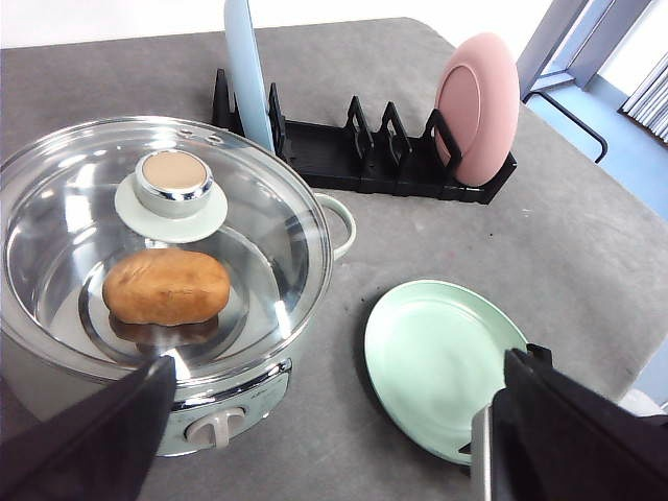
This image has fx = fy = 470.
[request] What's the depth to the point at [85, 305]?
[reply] 39.7 cm.
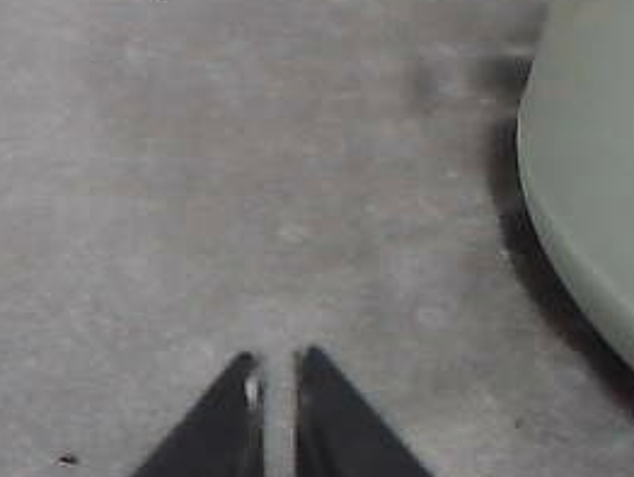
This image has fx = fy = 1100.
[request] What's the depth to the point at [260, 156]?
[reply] 37.3 cm.
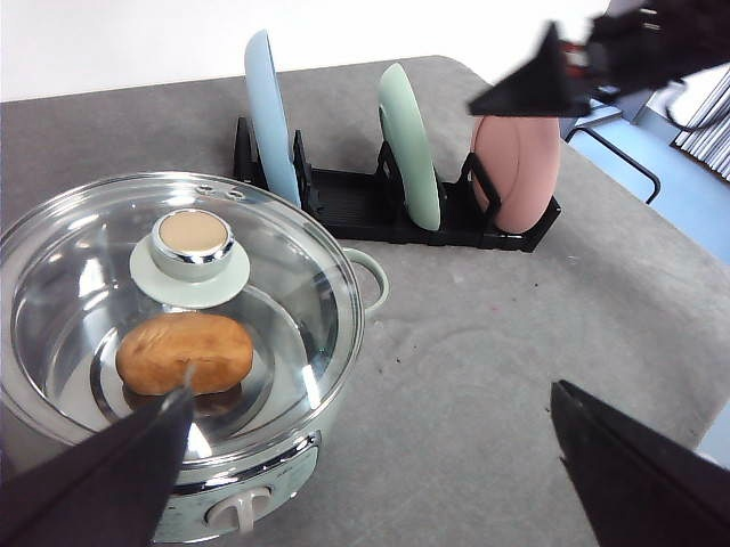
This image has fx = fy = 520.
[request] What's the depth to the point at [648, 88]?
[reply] 44.0 cm.
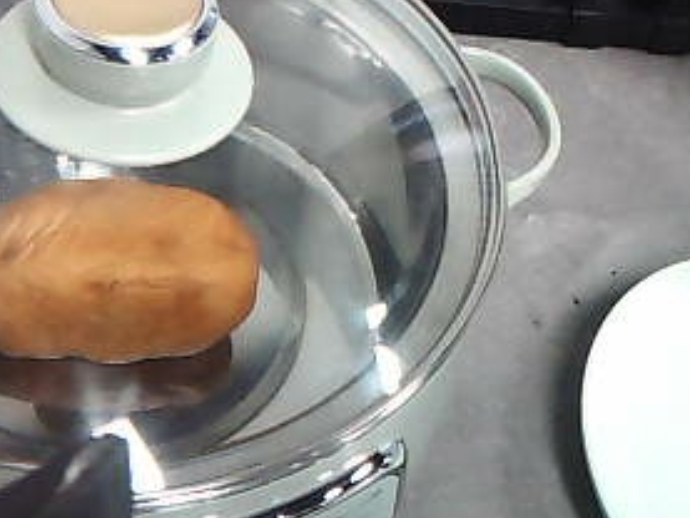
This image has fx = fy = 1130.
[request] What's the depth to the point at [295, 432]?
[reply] 31.7 cm.
